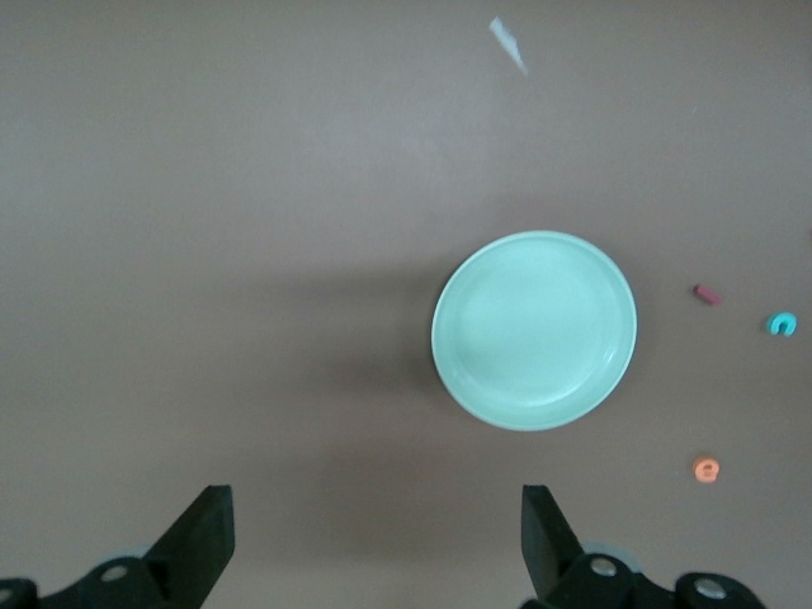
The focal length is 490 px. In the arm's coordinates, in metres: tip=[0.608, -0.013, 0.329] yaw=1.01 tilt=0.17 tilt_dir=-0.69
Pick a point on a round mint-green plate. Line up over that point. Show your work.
Round mint-green plate: at (534, 329)
Where the gripper would land: (406, 286)
Error right in the picture: about 0.127 m
Error up in the picture: about -0.044 m
Picture right, in the arm's axes = (cos(yaw), sin(yaw)) = (cos(1.01), sin(1.01)) = (0.532, 0.847)
Picture up, in the arm's axes = (-sin(yaw), cos(yaw)) = (-0.847, 0.532)
Move = error right * picture right + error up * picture up = 0.127 * (0.532, 0.847) + (-0.044) * (-0.847, 0.532) = (0.105, 0.084) m
New position = tip + move = (0.608, -0.013) + (0.105, 0.084) = (0.713, 0.071) m
Length of the move = sqrt(0.105^2 + 0.084^2) = 0.134 m
Already lined up (within 0.02 m)? 0.134 >= 0.02, so no
